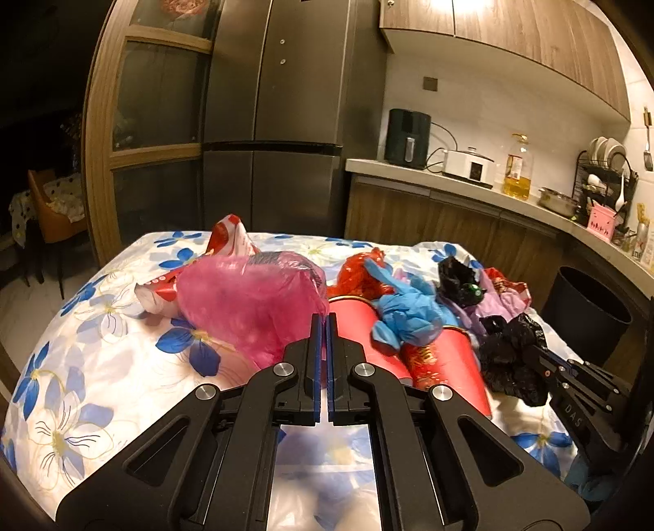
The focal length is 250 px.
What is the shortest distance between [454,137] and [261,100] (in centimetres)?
103.8

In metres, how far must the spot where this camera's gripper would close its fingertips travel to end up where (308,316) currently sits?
0.01

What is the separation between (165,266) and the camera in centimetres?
32.4

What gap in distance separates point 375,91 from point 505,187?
0.83 m

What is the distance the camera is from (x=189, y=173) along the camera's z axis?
3.643 feet

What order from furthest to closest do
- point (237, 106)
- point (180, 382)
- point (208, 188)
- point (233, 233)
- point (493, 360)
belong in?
point (208, 188) > point (237, 106) > point (233, 233) > point (493, 360) > point (180, 382)

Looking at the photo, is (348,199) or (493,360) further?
(348,199)

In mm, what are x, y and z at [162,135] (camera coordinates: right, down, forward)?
(-780, -600, 900)

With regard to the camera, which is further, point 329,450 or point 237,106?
point 237,106

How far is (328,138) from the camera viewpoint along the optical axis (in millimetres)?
797

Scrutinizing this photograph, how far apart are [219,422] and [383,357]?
0.13m

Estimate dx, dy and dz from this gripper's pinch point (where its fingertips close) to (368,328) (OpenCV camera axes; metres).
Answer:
(0.033, 0.016, 0.048)

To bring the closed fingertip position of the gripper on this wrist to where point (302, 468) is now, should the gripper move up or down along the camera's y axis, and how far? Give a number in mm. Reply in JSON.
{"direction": "down", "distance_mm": 98}

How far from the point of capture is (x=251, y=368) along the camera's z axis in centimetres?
19.3

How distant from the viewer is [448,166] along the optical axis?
101.6 centimetres

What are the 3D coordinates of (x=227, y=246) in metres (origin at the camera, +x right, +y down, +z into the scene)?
(-0.114, -0.016, 0.278)

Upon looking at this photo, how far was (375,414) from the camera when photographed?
0.198 feet

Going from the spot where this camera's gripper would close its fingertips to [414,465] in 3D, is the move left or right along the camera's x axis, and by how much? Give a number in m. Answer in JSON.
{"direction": "right", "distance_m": 0.021}

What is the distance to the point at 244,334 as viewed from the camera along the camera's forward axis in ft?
0.49

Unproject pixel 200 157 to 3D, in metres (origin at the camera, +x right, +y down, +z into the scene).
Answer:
(-0.650, -0.538, 1.111)

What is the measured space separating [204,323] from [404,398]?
0.15 meters

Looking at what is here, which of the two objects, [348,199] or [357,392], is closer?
[357,392]

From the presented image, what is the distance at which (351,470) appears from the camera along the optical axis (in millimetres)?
121

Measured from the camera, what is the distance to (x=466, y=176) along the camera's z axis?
94.3 cm

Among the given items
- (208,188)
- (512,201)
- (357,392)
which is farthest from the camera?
(208,188)

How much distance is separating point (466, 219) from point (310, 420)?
951 millimetres

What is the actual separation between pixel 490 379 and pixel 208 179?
1.27 metres
